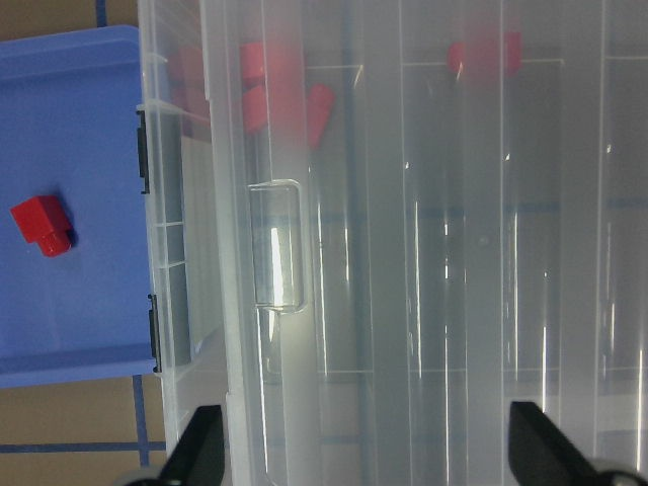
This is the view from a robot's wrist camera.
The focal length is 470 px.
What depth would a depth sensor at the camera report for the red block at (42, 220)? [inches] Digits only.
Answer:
17.6
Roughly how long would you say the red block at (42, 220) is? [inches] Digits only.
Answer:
2.3
